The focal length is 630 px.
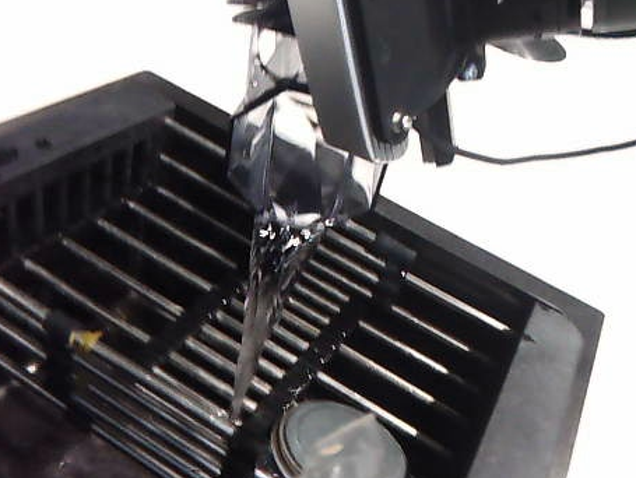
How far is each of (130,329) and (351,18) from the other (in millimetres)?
282

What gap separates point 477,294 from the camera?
0.431 meters

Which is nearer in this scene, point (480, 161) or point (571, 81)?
point (480, 161)

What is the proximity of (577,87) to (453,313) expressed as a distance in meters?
0.458

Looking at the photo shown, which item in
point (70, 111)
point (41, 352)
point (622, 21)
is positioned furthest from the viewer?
point (70, 111)

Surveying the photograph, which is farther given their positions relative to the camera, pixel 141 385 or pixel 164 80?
pixel 164 80

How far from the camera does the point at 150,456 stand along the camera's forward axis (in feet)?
1.089

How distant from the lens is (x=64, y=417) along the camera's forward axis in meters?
0.357

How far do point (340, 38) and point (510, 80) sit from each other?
0.588 metres

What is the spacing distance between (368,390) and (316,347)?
46 mm

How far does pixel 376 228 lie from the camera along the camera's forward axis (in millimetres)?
449

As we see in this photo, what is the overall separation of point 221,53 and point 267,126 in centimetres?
33.1

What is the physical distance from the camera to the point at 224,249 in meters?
0.490

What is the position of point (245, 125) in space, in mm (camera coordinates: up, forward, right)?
(51, 290, -33)

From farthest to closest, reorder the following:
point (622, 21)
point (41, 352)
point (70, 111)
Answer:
1. point (70, 111)
2. point (41, 352)
3. point (622, 21)

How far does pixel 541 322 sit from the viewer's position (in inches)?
15.47

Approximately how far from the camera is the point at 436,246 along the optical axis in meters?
0.434

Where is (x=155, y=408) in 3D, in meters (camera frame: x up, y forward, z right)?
(-0.083, 0.311, -0.078)

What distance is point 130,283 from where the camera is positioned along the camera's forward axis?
43.7 cm

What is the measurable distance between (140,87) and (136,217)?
98 mm

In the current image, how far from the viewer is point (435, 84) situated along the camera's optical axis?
226 mm

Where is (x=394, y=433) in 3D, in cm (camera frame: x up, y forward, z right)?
(-12.3, 39.2, 4.8)

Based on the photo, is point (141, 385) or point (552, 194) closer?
point (141, 385)
